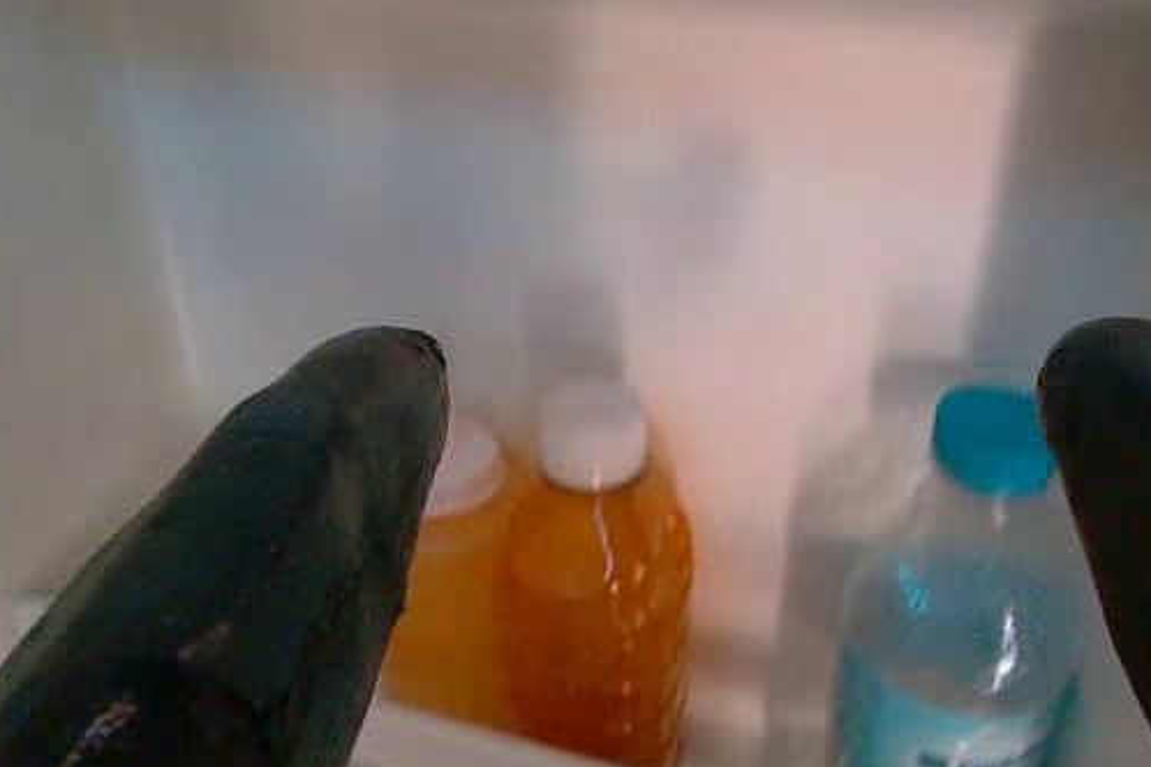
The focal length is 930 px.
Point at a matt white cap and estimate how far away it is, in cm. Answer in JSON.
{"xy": [592, 421], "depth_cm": 24.9}
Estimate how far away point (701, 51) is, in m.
0.23
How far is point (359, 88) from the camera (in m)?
0.26
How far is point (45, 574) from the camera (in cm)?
28.9
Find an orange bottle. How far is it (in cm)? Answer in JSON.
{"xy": [597, 562], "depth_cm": 25.2}
